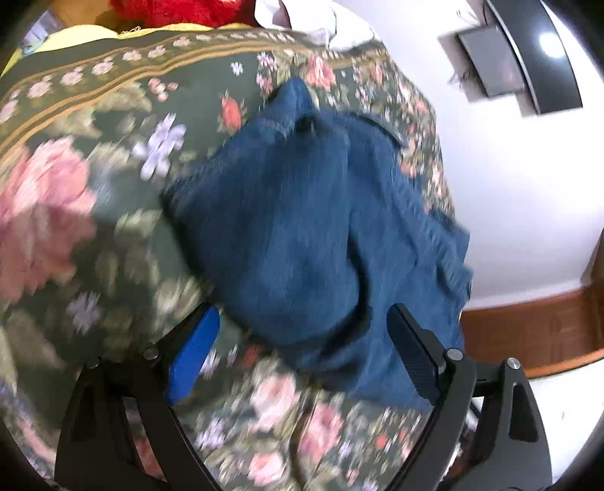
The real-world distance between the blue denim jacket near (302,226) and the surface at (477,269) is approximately 220 cm.
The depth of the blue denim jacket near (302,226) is 10 cm.
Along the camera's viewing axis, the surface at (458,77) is 80 cm out.
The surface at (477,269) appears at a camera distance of 163 cm.
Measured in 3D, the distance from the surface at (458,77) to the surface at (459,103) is 16 cm.
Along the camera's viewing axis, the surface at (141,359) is 6 cm out.
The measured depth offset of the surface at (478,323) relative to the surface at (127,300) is 163 cm.
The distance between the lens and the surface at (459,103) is 91 cm.
